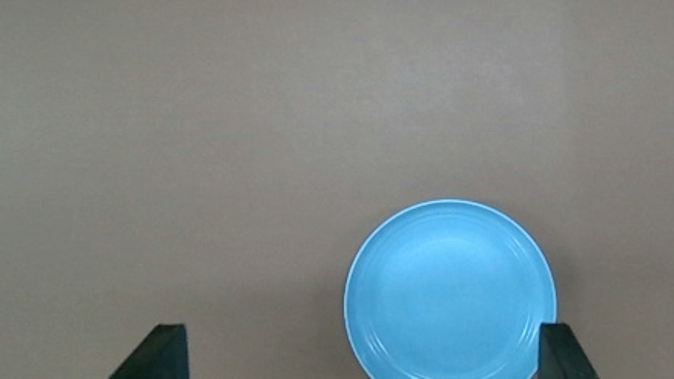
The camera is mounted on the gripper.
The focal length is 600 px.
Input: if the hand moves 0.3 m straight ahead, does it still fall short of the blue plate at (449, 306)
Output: yes
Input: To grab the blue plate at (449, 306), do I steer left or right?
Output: right
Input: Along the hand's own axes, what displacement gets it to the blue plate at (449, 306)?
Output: 0.054 m right, then 0.160 m down, then 0.395 m forward
